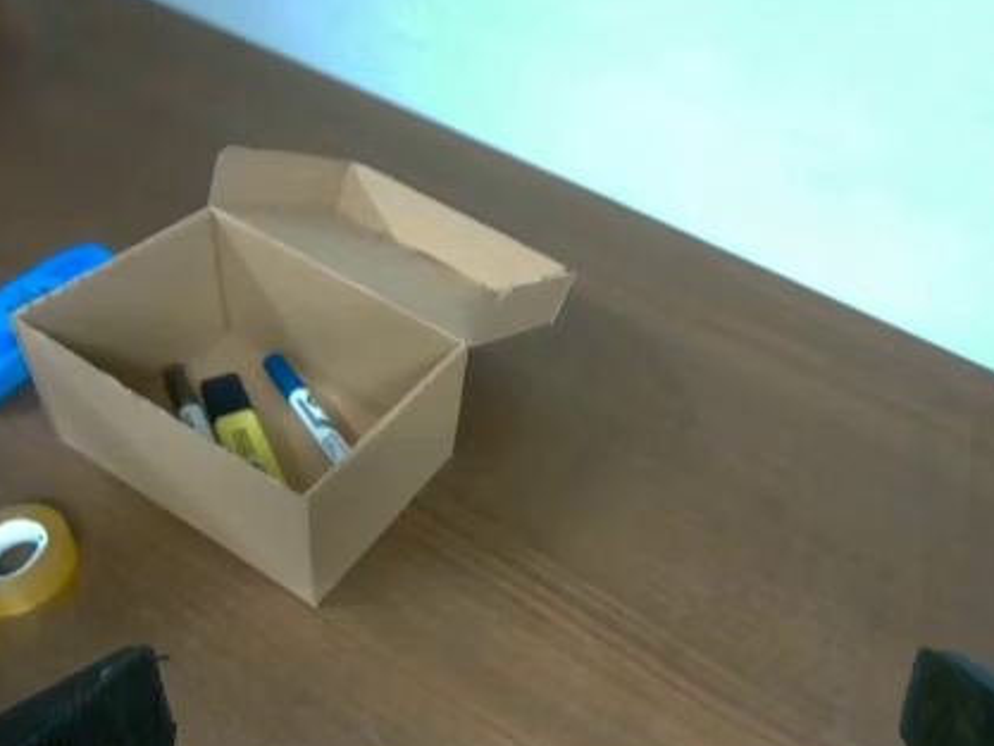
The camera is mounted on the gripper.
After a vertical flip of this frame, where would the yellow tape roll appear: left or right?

left

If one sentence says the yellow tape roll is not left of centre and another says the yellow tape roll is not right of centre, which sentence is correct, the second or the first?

the second

